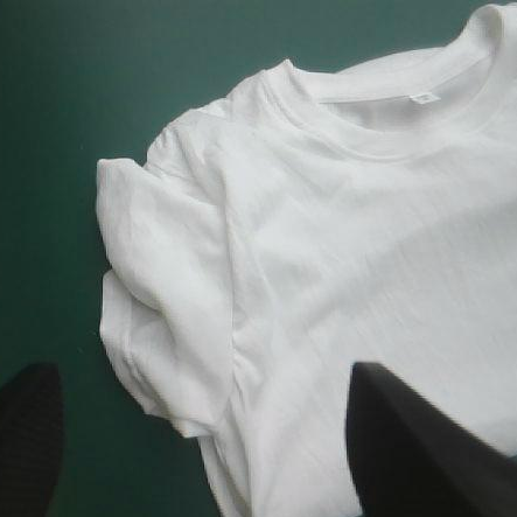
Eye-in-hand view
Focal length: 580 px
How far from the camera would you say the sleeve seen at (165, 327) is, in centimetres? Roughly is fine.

36 cm

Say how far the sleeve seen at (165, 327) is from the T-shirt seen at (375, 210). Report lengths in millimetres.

163 mm

